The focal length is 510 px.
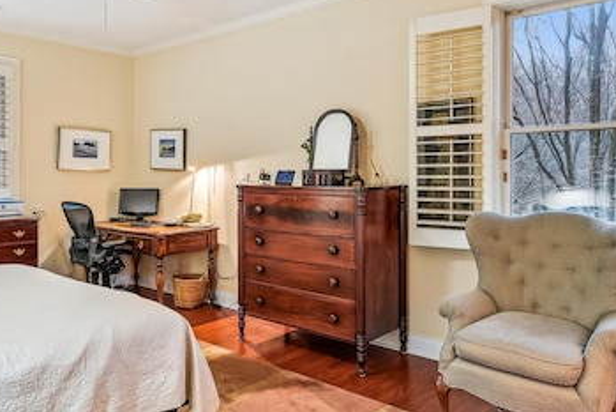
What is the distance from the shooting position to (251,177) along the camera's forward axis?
461cm

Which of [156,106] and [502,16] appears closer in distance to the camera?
[502,16]

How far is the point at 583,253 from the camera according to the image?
2.64 meters

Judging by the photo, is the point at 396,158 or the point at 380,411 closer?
the point at 380,411

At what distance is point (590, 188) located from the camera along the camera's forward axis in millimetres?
3099

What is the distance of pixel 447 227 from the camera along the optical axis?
3.41 metres

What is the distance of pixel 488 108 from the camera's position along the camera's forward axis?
3.21 m

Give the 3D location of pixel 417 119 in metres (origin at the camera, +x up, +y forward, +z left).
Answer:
(0.61, 3.50, -0.75)

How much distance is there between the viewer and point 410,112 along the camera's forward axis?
3535mm

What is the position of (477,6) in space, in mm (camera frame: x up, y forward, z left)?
(1311, 3238, -1101)

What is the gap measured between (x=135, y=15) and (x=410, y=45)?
97.9 inches

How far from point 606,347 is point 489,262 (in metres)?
0.76

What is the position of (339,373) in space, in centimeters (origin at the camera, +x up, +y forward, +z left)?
(-104, 333, -19)

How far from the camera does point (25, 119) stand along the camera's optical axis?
4.81 meters

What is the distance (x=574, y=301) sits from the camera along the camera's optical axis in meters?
2.64

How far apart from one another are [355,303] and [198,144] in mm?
2570

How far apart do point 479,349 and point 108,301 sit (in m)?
1.71

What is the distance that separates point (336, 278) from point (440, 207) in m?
0.84

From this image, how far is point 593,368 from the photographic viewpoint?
2176mm

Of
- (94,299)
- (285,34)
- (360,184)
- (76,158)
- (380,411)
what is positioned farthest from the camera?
(76,158)

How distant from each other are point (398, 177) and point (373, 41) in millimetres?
1039

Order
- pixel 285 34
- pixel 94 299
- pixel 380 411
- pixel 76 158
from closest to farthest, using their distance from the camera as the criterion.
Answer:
pixel 94 299, pixel 380 411, pixel 285 34, pixel 76 158

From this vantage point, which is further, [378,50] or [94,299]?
[378,50]
